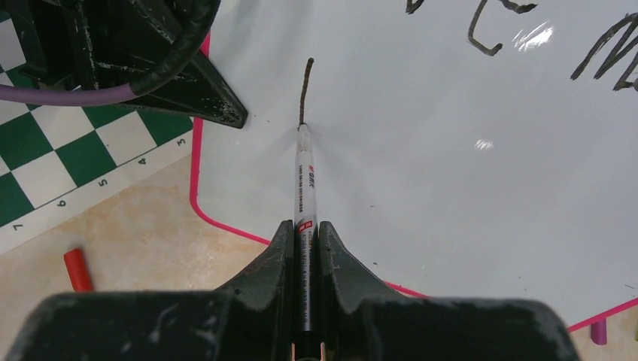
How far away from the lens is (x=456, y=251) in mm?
246

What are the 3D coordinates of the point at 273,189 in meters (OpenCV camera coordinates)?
(-0.033, 0.005, 0.232)

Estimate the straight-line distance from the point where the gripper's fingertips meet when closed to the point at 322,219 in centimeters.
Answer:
9.5

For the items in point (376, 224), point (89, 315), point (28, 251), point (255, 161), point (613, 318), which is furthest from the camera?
point (613, 318)

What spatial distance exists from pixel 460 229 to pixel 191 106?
0.637 feet

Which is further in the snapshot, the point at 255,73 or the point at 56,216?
the point at 56,216

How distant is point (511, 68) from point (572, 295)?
0.692ft

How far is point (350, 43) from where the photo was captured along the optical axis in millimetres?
156

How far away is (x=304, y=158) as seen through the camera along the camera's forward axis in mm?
168

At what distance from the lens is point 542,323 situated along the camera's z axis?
33 millimetres

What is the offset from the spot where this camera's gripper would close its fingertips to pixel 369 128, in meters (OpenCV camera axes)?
(0.033, -0.052, 0.037)

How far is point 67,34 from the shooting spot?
153mm

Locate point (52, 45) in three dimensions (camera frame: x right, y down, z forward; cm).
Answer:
(-12.6, -6.5, 15.1)

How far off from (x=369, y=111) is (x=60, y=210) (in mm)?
270

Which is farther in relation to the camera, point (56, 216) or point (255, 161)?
point (56, 216)

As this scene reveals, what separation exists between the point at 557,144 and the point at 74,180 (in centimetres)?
35.1

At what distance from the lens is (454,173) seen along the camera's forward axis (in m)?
0.198

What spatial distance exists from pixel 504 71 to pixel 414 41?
46mm

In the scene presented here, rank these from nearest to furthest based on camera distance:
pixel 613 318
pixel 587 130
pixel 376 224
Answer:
pixel 587 130
pixel 376 224
pixel 613 318

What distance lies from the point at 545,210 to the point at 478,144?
7.2 cm

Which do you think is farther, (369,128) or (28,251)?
(28,251)

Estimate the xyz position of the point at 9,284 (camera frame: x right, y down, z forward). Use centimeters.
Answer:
(-25.6, 8.4, 26.5)

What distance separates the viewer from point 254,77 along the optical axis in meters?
0.176

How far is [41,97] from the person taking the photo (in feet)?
0.464

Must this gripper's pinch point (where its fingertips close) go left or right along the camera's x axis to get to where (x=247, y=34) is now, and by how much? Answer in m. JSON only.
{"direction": "left", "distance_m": 0.032}

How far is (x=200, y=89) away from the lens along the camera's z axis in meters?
0.176

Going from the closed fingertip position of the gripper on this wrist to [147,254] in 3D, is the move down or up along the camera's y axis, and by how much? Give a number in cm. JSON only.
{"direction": "down", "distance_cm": 4.2}
